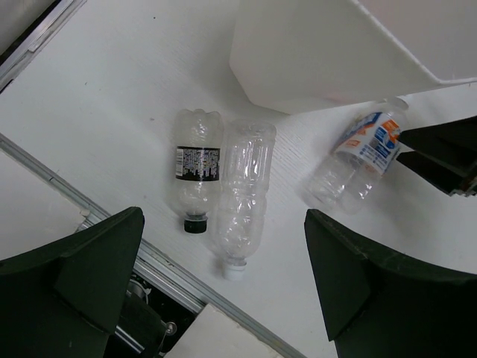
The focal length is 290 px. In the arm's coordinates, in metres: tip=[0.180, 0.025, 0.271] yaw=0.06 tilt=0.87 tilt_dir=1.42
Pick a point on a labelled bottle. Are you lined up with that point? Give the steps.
Labelled bottle: pixel (197, 128)
Where the gripper would land if lowered vertically: (188, 188)
Offset right in the image ≈ 0.011 m
Offset up in the image ≈ 0.072 m
Image right, in the arm's axes = (cos(yaw), sin(yaw)) = (cos(0.06), sin(0.06)) = (0.998, 0.060)
Image up, in the arm's axes = (-sin(yaw), cos(yaw)) = (-0.060, 0.998)
Move = offset right * image right + offset up * image up = 0.011 * (0.998, 0.060) + 0.072 * (-0.060, 0.998) = (0.007, 0.073) m
New position = tip + move = (0.180, 0.025) + (0.007, 0.073) = (0.187, 0.098) m
Length of the move = sqrt(0.007^2 + 0.073^2) = 0.073 m
Lined up (within 0.02 m)? 0.073 >= 0.02, so no
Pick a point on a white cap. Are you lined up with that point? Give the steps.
White cap: pixel (232, 272)
Where the gripper would land if lowered vertically: (188, 188)
Offset right in the image ≈ 0.058 m
Offset up in the image ≈ -0.113 m
Image right, in the arm's axes = (cos(yaw), sin(yaw)) = (cos(0.06), sin(0.06)) = (0.998, 0.060)
Image up, in the arm's axes = (-sin(yaw), cos(yaw)) = (-0.060, 0.998)
Move = offset right * image right + offset up * image up = 0.058 * (0.998, 0.060) + (-0.113) * (-0.060, 0.998) = (0.065, -0.109) m
New position = tip + move = (0.180, 0.025) + (0.065, -0.109) = (0.245, -0.084) m
Length of the move = sqrt(0.065^2 + (-0.109)^2) = 0.127 m
Lined up (within 0.02 m)? 0.127 >= 0.02, so no
